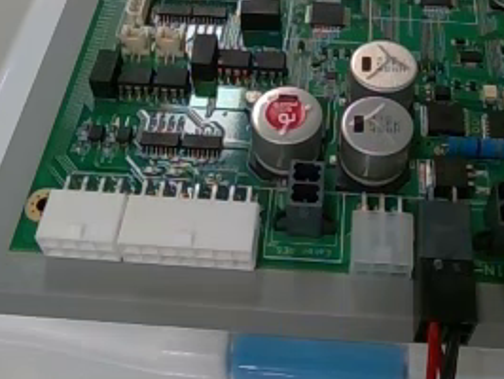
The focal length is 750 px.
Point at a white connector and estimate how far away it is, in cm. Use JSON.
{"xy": [65, 222], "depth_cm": 17.2}
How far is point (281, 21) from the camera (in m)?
0.23
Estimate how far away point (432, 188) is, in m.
0.19
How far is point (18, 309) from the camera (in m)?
0.18
